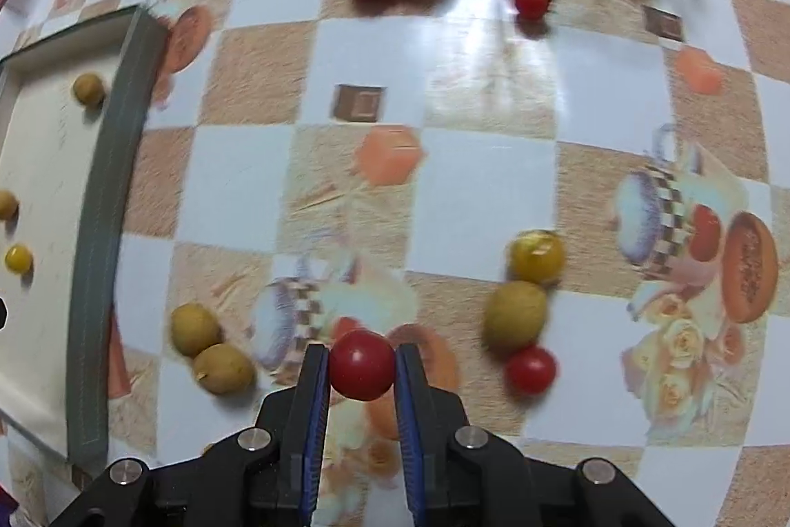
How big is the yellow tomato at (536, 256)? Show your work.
Actual span ≈ 2.1 cm
Opposite edges: (534, 284), (539, 229)
Apparent span = √((539 - 534)² + (284 - 229)²) = 55 px
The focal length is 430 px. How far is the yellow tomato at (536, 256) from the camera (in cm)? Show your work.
Depth = focal length · actual span / apparent span = 430 · 2.1 / 55 = 16.4 cm
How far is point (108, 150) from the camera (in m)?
0.210
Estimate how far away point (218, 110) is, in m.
0.220
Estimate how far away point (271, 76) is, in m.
0.213
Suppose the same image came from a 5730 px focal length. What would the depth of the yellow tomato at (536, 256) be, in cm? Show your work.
Depth = focal length · actual span / apparent span = 5730 · 2.1 / 55 = 218.8 cm
